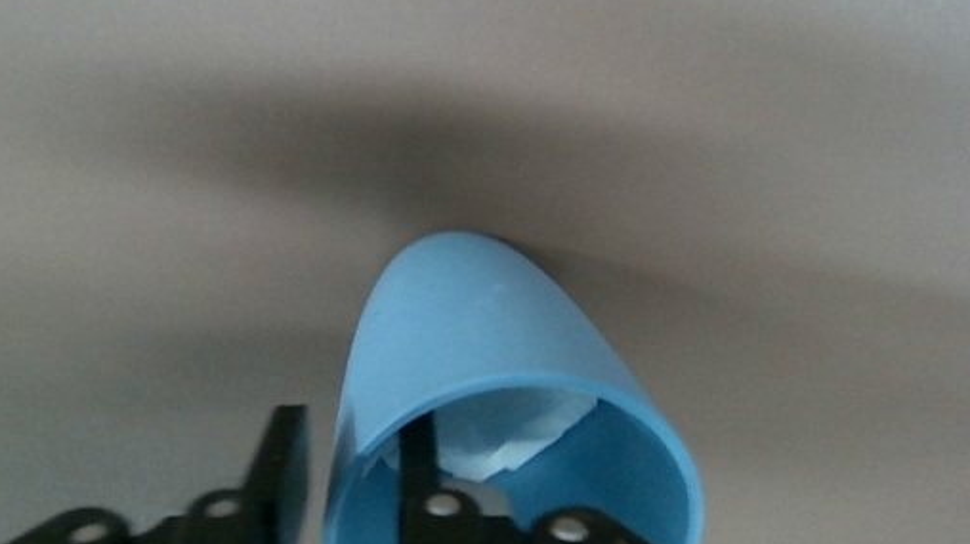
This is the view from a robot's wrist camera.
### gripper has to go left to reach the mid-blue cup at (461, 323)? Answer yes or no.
no

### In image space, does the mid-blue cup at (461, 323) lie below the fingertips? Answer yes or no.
no

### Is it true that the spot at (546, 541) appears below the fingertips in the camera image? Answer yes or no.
yes

